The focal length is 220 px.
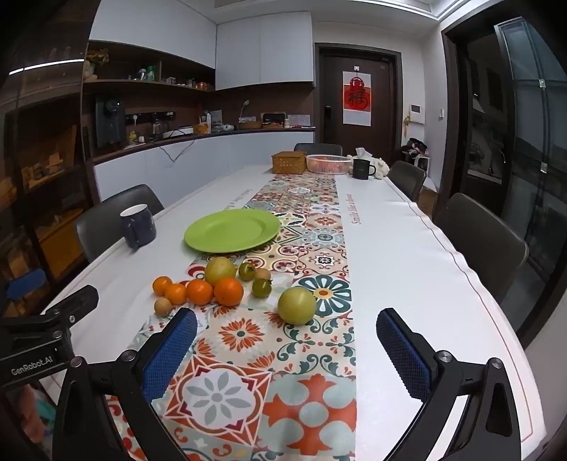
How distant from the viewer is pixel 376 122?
82.92 inches

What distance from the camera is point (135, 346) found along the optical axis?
0.716 ft

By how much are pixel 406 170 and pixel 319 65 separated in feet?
5.94

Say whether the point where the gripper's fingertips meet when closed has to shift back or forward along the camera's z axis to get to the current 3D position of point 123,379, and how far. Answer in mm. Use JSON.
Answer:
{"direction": "back", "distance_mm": 82}

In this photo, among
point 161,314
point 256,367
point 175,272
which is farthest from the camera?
point 175,272

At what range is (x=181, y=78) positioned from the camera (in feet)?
5.01

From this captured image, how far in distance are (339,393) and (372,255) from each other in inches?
11.35

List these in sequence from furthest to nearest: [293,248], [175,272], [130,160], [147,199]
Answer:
[130,160]
[147,199]
[293,248]
[175,272]

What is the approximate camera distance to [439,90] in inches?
51.26

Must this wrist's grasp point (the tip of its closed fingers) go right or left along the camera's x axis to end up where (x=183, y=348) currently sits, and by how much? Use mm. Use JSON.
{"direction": "left", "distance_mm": 50}

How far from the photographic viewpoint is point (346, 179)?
0.99 m

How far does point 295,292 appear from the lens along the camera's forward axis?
0.870 ft

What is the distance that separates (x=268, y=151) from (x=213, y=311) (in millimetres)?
2044

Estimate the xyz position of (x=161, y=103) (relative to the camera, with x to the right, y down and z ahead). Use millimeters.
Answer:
(-1142, -1278, 1434)

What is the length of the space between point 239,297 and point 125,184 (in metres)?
1.11

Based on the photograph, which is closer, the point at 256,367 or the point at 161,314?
the point at 256,367

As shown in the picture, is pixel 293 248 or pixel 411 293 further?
pixel 293 248

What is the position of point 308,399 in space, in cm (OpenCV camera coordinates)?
(2.2, 15.6, 17.9)

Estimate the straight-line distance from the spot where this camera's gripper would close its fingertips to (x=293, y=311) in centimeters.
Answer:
13.2

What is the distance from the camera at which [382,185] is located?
0.93m

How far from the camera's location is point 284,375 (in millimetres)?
205

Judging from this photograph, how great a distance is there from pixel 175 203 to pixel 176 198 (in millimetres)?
784

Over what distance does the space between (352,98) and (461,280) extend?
2468mm

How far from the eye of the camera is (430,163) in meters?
1.80

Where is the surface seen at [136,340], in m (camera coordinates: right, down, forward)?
(-0.207, 0.132, 0.226)

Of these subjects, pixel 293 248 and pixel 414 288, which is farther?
pixel 293 248

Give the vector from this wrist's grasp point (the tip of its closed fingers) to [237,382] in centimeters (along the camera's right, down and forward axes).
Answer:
(-5.4, 11.1, 6.7)
